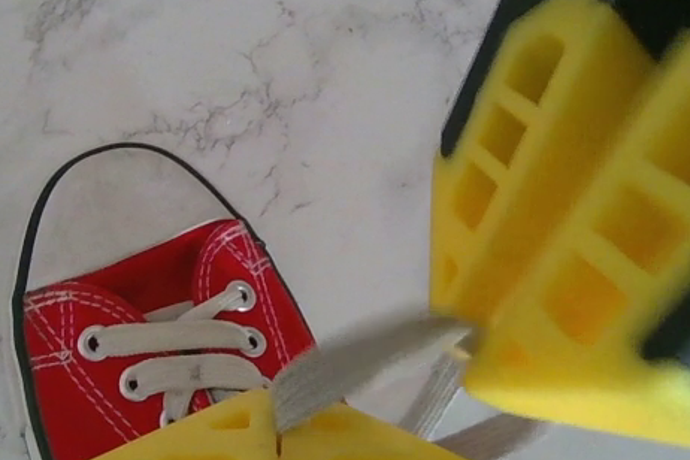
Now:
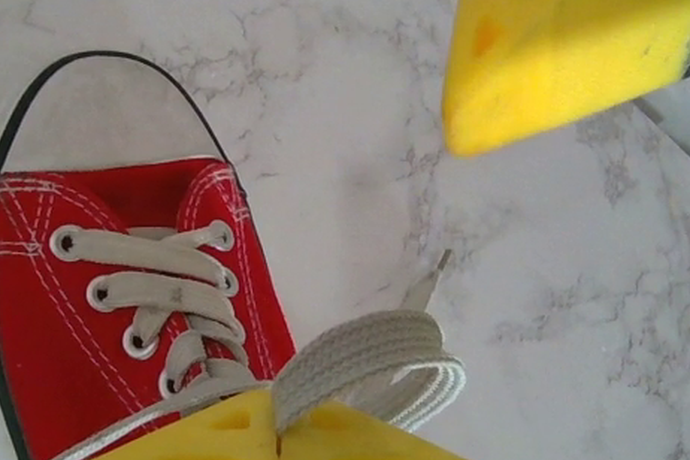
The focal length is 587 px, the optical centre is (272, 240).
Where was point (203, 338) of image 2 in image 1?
hidden
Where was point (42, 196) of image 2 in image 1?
[62, 306]
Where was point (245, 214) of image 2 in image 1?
[265, 264]
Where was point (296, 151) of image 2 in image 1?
[328, 172]
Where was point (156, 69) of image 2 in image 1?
[148, 149]
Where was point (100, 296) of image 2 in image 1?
[132, 386]
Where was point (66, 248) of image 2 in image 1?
[93, 349]
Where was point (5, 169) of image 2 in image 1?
[28, 289]
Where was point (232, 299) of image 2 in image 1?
[258, 360]
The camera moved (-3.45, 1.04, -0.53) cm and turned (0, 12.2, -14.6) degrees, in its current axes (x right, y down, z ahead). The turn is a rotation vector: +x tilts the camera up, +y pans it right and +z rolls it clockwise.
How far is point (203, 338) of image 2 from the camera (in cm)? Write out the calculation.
In image 1: hidden, so can't triangulate
Depth ≈ 14.3 cm
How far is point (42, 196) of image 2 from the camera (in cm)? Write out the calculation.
In image 1: (62, 306)
Lens distortion: small
Corrected for the turn = (62, 306) rotated by (0, -12.2, 14.6) degrees = (-103, 235)
Shift in x = -103 − 42 = -145 px
Pixels from centre = -103 − 272 = -375 px
Depth = (focal length × move right − pixels from centre × move ahead) ÷ shift = (587 × (-3.45) − (-375) × (-0.53)) ÷ (-145) = (-2025.15 − 198.75) ÷ (-145) = -2223.9 ÷ (-145) = 15.3 cm
